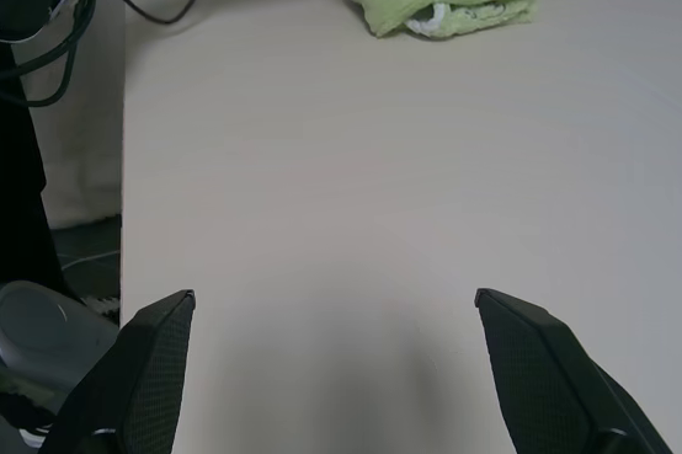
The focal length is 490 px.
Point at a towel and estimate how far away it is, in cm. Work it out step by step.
Pixel: (438, 10)
Edges: (365, 10), (533, 10)
Size in the image = 533 − 365 = 168 px
True size ≈ 13.8 cm
Depth = focal length × true size ÷ size in the image = 490 × 13.8 ÷ 168 = 40.2 cm
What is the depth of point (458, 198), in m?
0.275
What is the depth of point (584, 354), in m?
0.090
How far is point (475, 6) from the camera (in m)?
0.375
